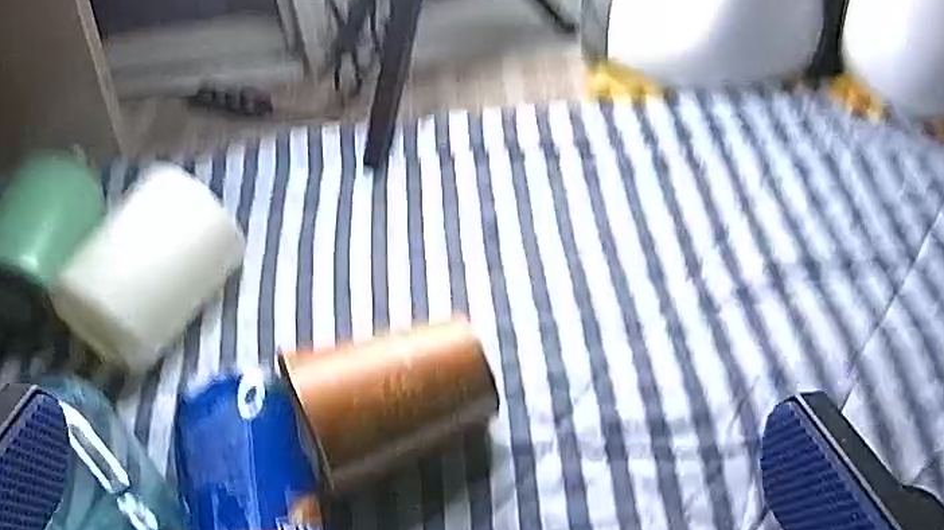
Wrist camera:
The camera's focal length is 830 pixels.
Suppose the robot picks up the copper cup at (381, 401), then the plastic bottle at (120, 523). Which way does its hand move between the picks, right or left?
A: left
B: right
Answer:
A
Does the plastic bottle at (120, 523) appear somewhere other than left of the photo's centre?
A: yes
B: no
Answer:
B
